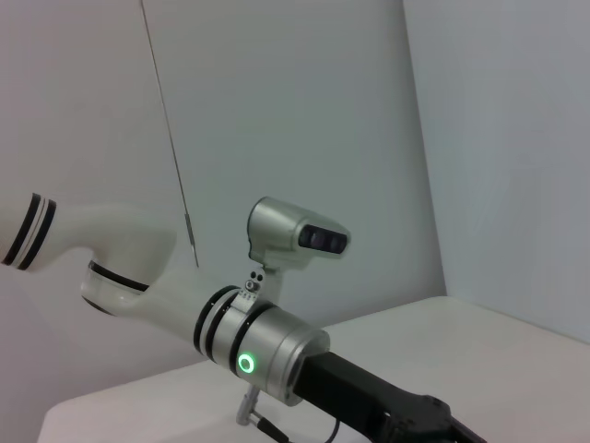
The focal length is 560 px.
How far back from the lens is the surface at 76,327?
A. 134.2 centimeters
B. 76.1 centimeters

B

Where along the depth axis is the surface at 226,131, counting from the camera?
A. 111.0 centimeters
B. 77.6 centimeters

B

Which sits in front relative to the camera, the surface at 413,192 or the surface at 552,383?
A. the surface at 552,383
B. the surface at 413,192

A

